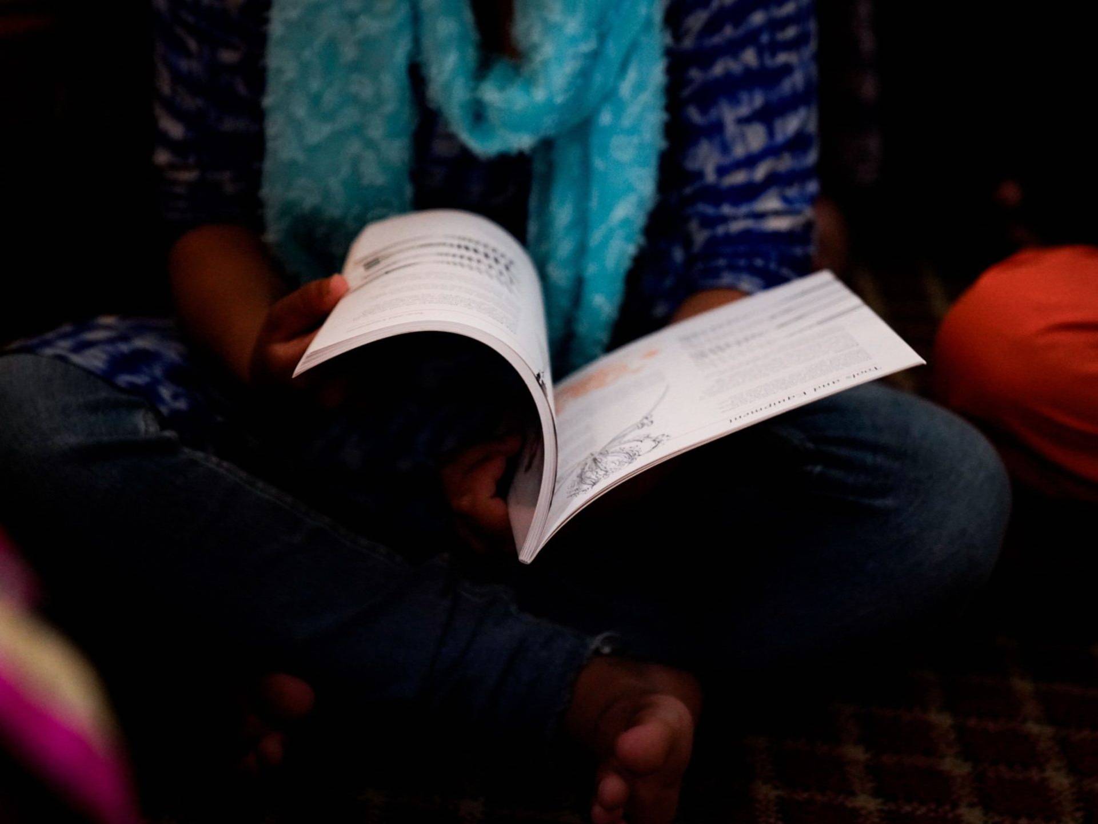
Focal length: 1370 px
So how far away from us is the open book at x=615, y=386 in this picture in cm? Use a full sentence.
The camera depth at the open book at x=615, y=386 is 82.1 centimeters.
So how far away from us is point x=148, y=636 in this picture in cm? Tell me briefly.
The camera depth at point x=148, y=636 is 84.9 centimeters.
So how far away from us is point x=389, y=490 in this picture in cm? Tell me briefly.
The camera depth at point x=389, y=490 is 89.1 centimeters.
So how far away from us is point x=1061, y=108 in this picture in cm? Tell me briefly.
The camera depth at point x=1061, y=108 is 118.5 centimeters.
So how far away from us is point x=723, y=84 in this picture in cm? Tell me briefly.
The camera depth at point x=723, y=84 is 91.3 centimeters.
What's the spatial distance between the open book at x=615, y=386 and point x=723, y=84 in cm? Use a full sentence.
From the open book at x=615, y=386 to point x=723, y=84 it is 23.5 centimeters.
